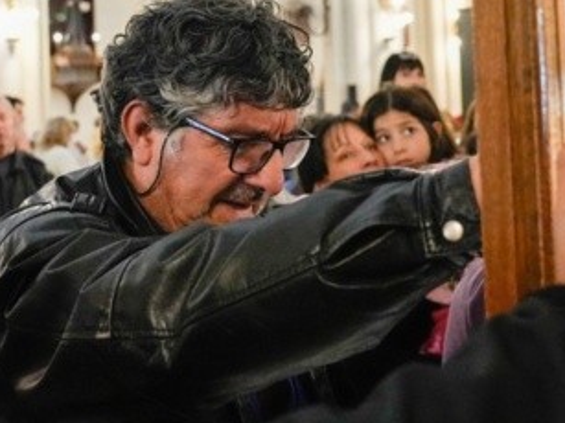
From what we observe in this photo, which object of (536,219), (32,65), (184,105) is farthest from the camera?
(32,65)

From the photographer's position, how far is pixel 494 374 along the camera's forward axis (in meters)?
0.69

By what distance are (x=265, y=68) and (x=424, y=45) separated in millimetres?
17586

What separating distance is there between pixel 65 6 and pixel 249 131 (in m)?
16.2

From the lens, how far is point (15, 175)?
628cm

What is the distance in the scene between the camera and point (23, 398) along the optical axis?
1.45 metres

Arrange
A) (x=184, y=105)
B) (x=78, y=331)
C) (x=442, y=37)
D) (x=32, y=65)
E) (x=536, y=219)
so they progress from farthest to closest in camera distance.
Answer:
(x=442, y=37)
(x=32, y=65)
(x=184, y=105)
(x=78, y=331)
(x=536, y=219)

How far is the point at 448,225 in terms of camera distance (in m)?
1.00

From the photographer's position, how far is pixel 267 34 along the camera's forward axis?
176cm

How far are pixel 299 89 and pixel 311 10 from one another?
18.3 meters

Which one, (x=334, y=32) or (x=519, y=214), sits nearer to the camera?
(x=519, y=214)

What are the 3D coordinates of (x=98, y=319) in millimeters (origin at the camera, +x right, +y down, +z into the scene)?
(-208, 121, 1291)

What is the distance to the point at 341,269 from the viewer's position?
3.55 ft

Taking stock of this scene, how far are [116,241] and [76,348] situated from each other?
0.49 feet

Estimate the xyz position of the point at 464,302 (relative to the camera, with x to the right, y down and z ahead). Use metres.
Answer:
(0.26, 0.13, 1.62)

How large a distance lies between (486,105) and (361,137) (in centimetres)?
344

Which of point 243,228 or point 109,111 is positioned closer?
point 243,228

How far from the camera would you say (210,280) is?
119cm

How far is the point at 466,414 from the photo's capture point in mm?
682

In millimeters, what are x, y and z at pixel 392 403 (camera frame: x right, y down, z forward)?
(67, 117, 707)

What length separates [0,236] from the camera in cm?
154

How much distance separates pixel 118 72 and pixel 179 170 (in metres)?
0.21

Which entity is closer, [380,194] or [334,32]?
[380,194]
